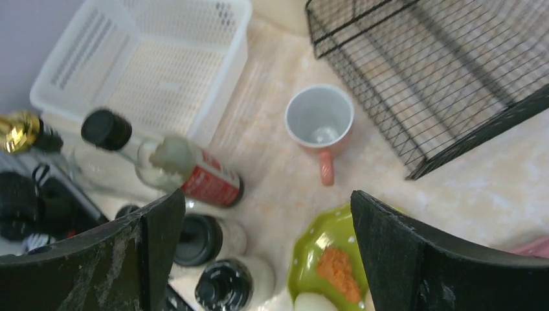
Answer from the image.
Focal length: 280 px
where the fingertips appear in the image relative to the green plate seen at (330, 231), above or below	Above.
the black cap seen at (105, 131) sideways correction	Left 124 mm.
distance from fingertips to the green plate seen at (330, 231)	253 mm.
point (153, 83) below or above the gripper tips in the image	Above.
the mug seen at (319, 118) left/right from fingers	Right 67 mm.
